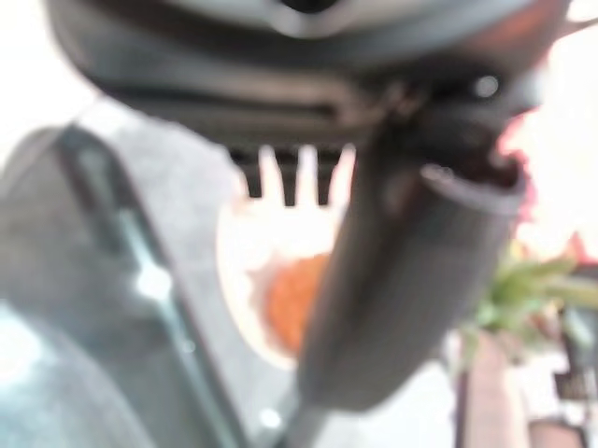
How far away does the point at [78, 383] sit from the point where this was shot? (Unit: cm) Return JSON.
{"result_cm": 12.1}
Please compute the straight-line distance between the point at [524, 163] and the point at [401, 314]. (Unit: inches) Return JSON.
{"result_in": 1.6}
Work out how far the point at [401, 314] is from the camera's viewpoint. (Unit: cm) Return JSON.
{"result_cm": 6.4}
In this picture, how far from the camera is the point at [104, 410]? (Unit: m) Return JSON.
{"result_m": 0.123}
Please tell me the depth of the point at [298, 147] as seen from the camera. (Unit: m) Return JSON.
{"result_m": 0.069}
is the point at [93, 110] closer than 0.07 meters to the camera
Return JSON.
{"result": false}
